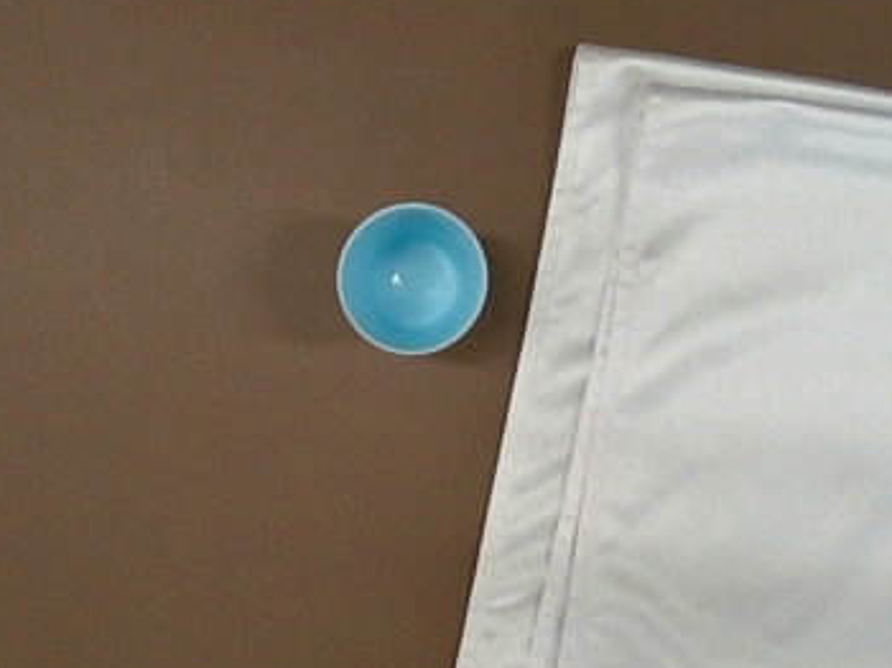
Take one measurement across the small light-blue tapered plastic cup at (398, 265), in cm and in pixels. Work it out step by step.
Actual size ~ 8.3 cm
Edges: (359, 226), (466, 332)
Size in pixels = sqrt((466 - 359)**2 + (332 - 226)**2) = 151 px
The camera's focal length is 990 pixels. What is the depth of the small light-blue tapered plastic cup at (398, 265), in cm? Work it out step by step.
Distance from the camera = focal length * actual size / size in pixels = 990 * 8.3 / 151 = 54.4 cm
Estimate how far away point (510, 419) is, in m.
0.588
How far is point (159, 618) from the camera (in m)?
0.601
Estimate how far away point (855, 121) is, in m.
0.569
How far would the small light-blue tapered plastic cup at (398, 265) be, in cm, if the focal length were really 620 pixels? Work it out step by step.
Distance from the camera = focal length * actual size / size in pixels = 620 * 8.3 / 151 = 34.1 cm
